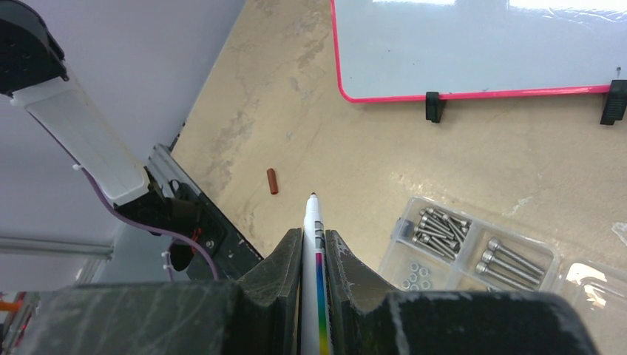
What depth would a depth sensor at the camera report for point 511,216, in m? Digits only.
0.302
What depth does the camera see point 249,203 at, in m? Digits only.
0.536
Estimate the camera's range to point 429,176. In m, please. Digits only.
0.360
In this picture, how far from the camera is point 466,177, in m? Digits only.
0.336
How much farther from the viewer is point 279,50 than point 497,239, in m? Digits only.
0.291
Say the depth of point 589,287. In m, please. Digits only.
0.256
